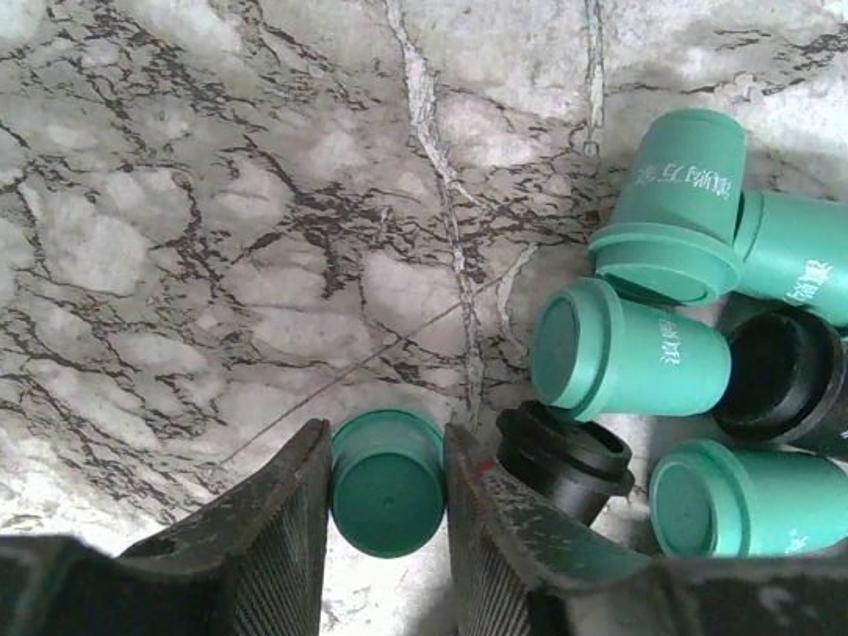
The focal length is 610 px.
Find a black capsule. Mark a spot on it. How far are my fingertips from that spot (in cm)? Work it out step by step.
Where the fingertips would meet: pixel (369, 434), depth ≈ 15.0 cm
Black capsule: pixel (568, 461), depth ≈ 14.1 cm
Forward = object depth − fingertip depth = 14.1 − 15.0 = -0.9 cm
Right of the fingertips ≈ 4.6 cm
Down from the fingertips ≈ 0.5 cm
Distance = √(forward² + right² + down²) = √((-0.9)² + 4.6² + 0.5²) = 4.7 cm
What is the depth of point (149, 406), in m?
0.170
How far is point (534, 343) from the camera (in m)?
0.162
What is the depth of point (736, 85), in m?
0.169
